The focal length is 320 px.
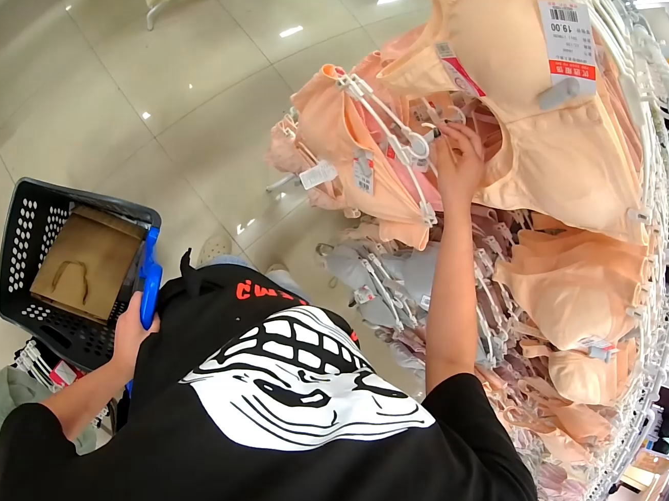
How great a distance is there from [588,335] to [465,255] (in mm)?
229

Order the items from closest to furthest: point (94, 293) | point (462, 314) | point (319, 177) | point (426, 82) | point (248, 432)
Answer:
1. point (248, 432)
2. point (426, 82)
3. point (462, 314)
4. point (319, 177)
5. point (94, 293)

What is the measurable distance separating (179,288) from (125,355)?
4.73 inches

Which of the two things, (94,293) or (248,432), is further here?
(94,293)

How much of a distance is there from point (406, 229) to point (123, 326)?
1.551ft

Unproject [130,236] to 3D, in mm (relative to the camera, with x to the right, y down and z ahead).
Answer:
(-673, -61, 888)

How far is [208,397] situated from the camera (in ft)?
0.572

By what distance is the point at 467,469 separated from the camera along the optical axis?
0.181m

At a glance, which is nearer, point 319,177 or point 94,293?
point 319,177

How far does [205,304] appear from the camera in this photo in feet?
1.142

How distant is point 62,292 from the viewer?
0.651 m

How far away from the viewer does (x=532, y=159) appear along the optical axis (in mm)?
291

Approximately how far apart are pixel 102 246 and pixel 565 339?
3.874 feet

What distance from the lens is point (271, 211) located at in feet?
4.512

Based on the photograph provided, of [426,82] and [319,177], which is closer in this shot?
[426,82]

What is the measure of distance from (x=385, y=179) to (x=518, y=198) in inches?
8.69

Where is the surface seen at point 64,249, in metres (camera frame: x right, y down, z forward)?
(-0.876, -0.025, 0.752)

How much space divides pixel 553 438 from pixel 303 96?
82.6cm

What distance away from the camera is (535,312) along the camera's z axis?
1.410 feet

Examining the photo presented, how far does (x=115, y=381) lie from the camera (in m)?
0.286

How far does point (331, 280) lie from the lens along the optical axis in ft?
4.816

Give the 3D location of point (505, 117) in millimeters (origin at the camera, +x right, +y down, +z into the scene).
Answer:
(189, -149, 289)

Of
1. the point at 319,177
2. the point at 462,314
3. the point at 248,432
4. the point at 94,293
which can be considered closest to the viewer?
the point at 248,432
